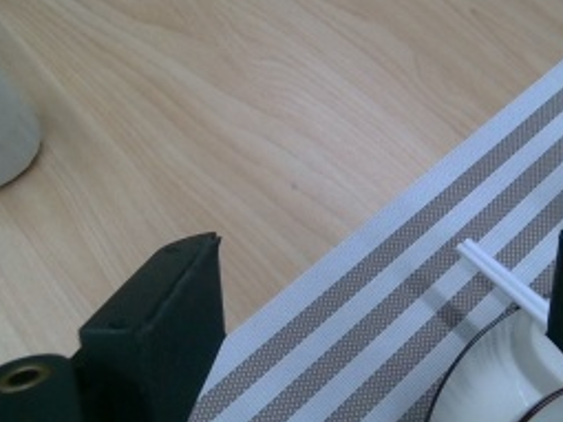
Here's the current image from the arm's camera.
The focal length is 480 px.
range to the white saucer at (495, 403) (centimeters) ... 18
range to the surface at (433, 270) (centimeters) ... 24
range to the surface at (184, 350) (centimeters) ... 8
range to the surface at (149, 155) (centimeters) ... 28
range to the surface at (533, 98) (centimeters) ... 29
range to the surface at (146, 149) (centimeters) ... 29
